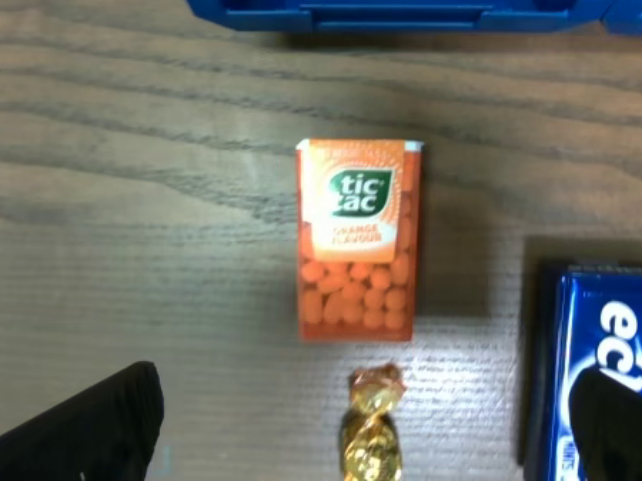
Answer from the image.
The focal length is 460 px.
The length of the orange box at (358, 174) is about 0.06 meters.
